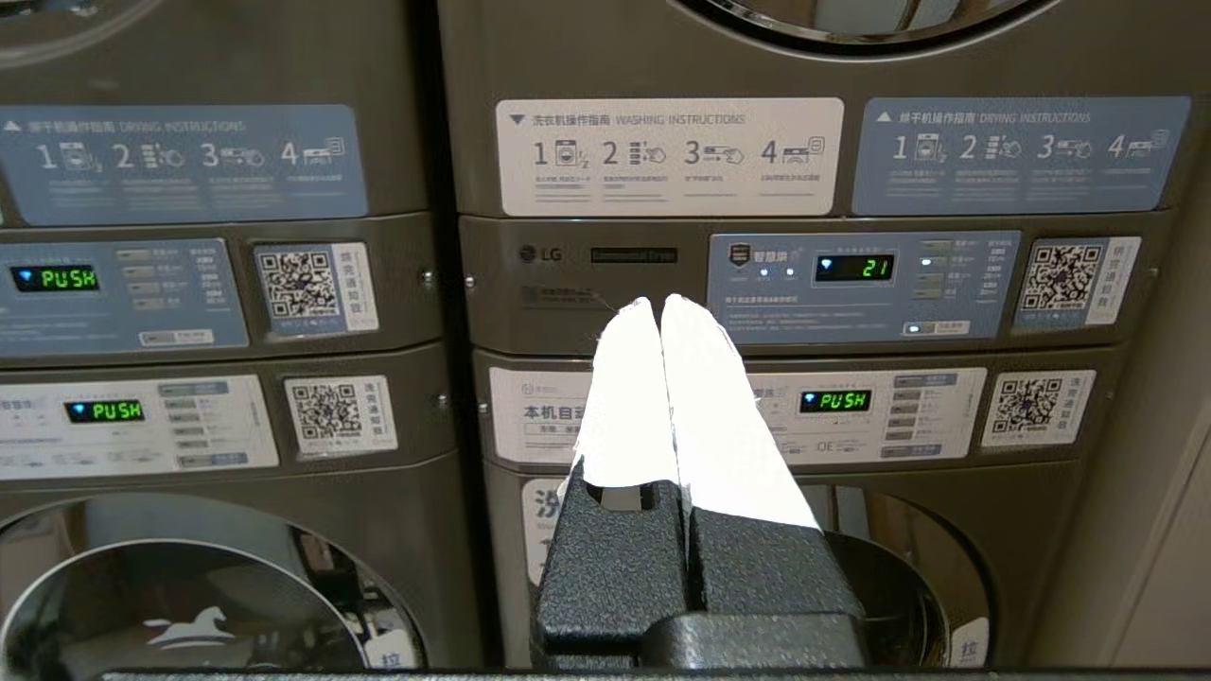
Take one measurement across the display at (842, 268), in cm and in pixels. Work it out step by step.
True span ≈ 7.0 cm
Edge pixels: (815, 269), (893, 267)
Apparent span = √((893 − 815)² + (269 − 267)²) = 78 px
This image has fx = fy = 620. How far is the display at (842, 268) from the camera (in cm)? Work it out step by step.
Depth = focal length × true span / apparent span = 620 × 7.0 / 78 = 55.6 cm
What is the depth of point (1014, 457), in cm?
64.4
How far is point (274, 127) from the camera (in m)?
0.504
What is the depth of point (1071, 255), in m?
0.557
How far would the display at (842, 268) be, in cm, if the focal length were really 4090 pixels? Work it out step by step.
Depth = focal length × true span / apparent span = 4090 × 7.0 / 78 = 367.1 cm
